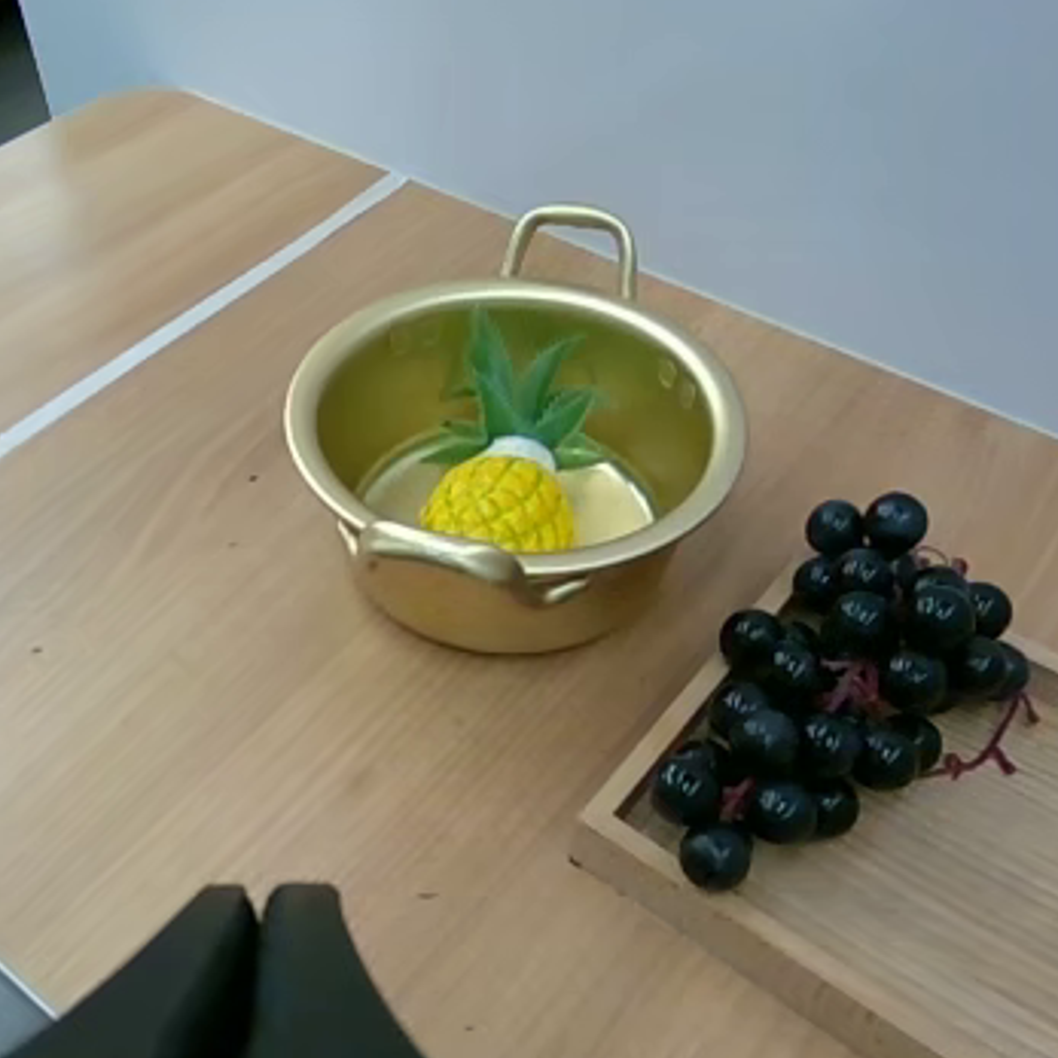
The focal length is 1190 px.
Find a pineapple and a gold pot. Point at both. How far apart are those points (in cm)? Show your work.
Pineapple: pixel (501, 495), depth ≈ 41.6 cm
Gold pot: pixel (373, 382), depth ≈ 47.8 cm
Gap in the image plane ≈ 6.9 cm
Depth gap = 47.8 − 41.6 = 6.2 cm
Straight-line distance = √(gap in the image plane² + depth gap²) = √(6.9² + 6.2²) = 9.3 cm
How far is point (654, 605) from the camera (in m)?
0.459
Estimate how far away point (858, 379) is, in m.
0.547
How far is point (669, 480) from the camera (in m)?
0.466
